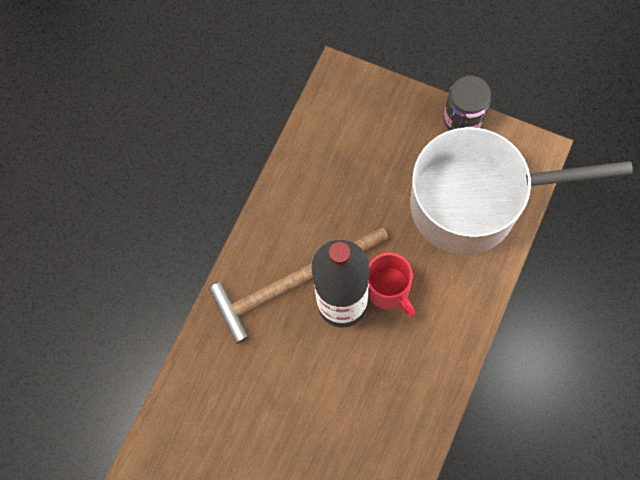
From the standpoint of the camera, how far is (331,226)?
158.2 centimetres

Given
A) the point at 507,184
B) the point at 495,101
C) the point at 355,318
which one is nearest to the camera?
the point at 355,318

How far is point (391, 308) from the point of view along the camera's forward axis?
153.0 centimetres

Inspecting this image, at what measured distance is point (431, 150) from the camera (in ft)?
5.03

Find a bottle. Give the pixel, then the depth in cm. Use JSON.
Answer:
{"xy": [341, 282], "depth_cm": 128.3}

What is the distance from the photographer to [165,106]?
243.2 cm

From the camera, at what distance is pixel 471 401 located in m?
2.15

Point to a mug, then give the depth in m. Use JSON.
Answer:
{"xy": [390, 282], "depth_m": 1.541}

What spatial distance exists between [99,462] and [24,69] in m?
1.14

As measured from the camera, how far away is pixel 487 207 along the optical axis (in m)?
1.58

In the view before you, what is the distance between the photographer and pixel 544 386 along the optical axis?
7.068ft

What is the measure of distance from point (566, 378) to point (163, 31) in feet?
4.83

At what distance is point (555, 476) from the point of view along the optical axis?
6.849ft

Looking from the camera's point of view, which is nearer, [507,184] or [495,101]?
[507,184]

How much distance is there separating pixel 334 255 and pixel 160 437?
0.49 m

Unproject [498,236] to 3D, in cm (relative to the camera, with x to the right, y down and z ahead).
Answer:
(30.7, -0.6, 148.8)

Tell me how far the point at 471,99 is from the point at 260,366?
0.60m

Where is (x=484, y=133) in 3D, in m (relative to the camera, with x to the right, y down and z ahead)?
(0.288, -0.186, 1.512)

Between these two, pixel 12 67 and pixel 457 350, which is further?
pixel 12 67
